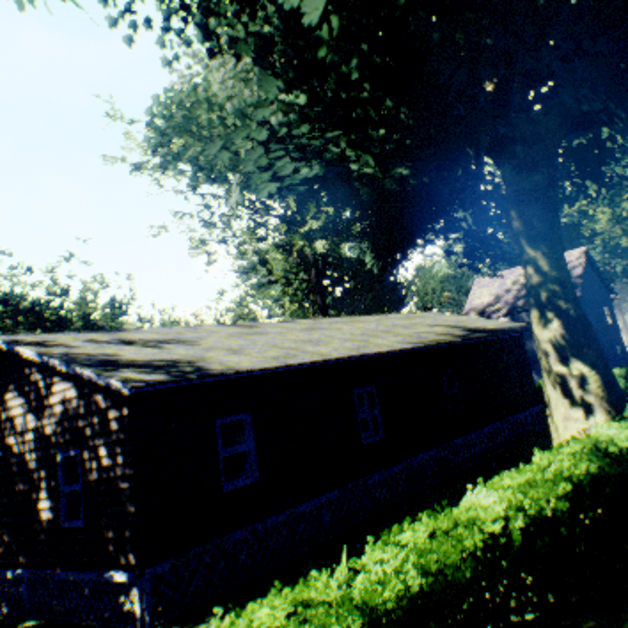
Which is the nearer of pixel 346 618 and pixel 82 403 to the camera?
pixel 346 618

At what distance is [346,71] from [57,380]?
10.2 meters

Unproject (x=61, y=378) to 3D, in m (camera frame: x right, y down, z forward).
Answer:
(-5.90, 1.35, 15.04)

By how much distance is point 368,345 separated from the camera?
18159 mm

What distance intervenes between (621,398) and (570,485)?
728 centimetres

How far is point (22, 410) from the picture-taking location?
54.1 feet

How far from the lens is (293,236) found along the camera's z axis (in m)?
34.5

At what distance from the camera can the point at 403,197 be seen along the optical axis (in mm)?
17600

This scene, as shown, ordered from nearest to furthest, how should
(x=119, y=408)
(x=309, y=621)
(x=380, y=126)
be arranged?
(x=309, y=621) < (x=380, y=126) < (x=119, y=408)

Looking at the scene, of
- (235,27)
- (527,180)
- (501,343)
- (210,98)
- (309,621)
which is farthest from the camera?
(501,343)

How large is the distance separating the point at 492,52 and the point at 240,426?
68.4 ft

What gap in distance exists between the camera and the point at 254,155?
13772 millimetres

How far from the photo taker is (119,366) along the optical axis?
13.4m

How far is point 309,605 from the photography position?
21.2ft

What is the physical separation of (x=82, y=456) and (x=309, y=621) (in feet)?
32.9

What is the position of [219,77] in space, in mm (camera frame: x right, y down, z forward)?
(-2943, -7514, 17411)

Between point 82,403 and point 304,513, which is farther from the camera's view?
point 304,513

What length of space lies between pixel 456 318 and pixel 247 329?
12.6 meters

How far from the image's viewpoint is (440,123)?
10379mm

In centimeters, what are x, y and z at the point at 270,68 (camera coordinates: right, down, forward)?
(-95, -550, 1214)

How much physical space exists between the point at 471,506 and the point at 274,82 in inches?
467

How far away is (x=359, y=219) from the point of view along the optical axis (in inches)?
702

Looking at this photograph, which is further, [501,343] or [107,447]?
[501,343]
